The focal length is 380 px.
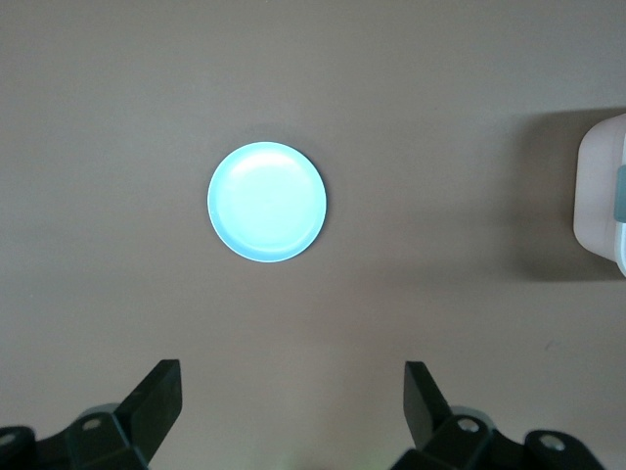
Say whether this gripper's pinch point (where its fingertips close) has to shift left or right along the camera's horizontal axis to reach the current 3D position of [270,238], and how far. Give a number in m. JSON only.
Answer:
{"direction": "left", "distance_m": 0.063}

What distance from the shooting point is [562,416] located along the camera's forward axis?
0.633 metres

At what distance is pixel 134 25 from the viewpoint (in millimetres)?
570

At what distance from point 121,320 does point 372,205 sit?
47.4 centimetres

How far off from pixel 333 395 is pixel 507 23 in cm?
63.8

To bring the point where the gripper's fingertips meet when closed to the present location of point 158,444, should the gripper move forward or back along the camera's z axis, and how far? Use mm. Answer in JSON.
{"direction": "back", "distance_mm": 33}

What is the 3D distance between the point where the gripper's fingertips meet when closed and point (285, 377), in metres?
0.524

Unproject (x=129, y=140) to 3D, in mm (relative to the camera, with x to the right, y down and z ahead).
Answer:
(-298, -158, 602)

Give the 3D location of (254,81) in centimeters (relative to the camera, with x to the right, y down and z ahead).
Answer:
(-9.3, -23.9, 57.3)

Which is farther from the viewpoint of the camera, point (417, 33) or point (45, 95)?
point (45, 95)

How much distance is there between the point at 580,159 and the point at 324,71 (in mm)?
393

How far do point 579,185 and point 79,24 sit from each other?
0.785m

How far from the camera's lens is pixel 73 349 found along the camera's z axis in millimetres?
675

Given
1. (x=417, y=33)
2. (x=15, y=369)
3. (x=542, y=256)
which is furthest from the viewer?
(x=15, y=369)

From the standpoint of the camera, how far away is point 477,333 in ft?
2.028

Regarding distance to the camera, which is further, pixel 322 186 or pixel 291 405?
pixel 291 405

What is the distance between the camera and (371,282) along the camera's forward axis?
24.21 inches

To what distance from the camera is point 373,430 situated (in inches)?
26.05

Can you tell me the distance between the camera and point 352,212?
59.8 centimetres

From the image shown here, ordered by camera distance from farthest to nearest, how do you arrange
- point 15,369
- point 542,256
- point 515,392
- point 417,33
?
point 15,369, point 515,392, point 542,256, point 417,33

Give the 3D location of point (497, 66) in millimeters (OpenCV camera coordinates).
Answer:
(263, -251, 545)

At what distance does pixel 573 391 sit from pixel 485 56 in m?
0.554

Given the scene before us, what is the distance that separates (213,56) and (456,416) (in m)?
0.598

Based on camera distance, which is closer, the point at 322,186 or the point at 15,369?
the point at 322,186

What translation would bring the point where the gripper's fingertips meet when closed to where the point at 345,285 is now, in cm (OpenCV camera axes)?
(5.9, 1.3, 45.5)

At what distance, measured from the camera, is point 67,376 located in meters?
0.685

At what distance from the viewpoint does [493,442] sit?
101mm
